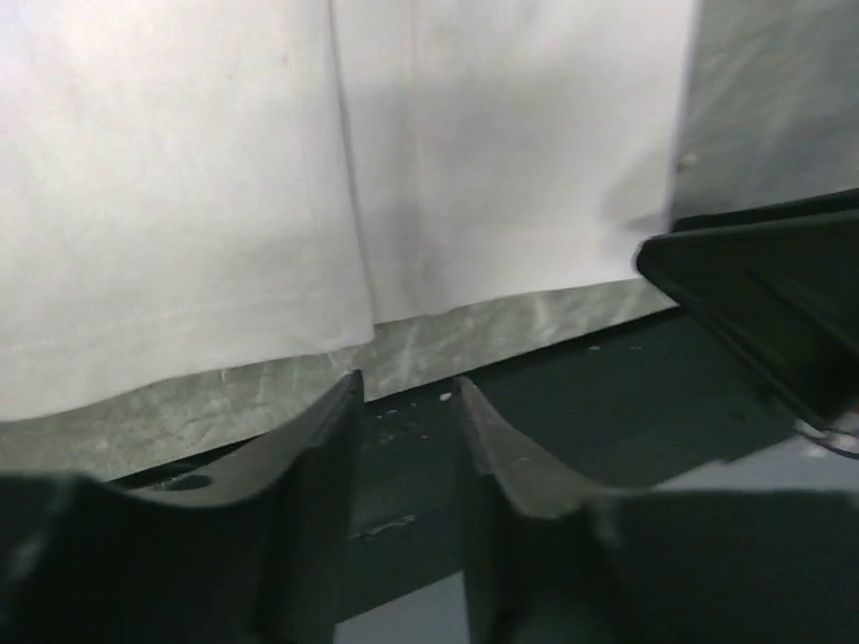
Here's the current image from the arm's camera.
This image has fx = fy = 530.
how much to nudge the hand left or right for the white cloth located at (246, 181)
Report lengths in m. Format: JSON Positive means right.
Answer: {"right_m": -0.055}
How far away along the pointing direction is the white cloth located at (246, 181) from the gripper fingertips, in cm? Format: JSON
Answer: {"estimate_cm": 6.5}
